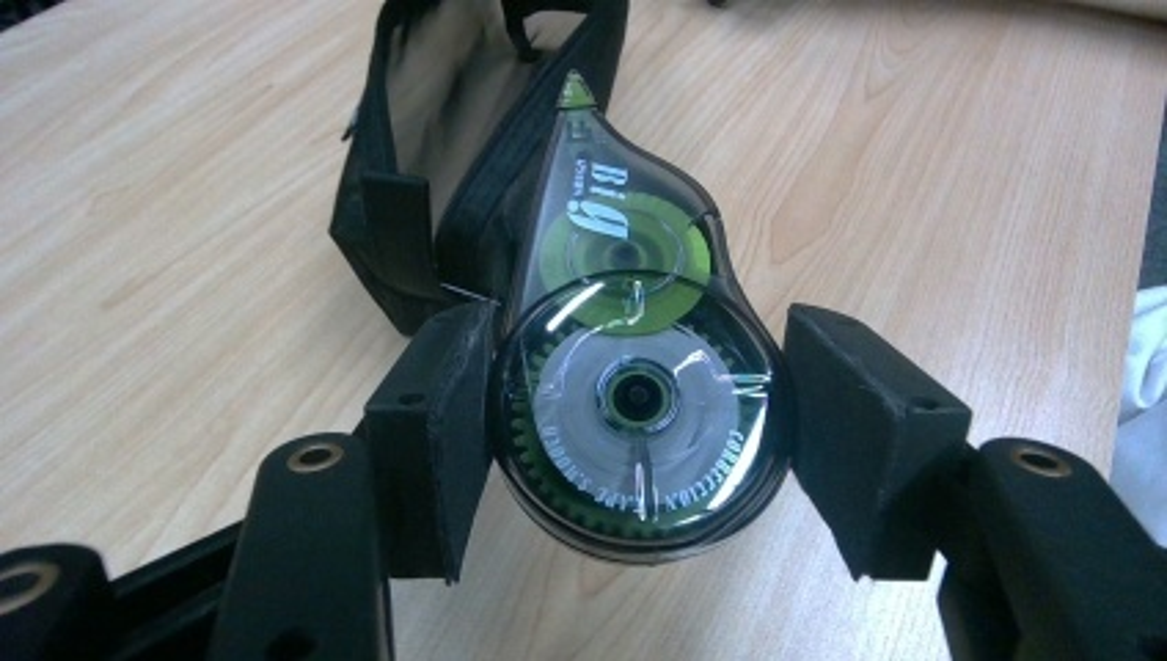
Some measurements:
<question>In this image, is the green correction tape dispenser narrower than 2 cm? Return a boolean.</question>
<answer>false</answer>
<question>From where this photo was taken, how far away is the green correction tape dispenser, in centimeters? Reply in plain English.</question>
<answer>Maybe 9.3 cm.</answer>
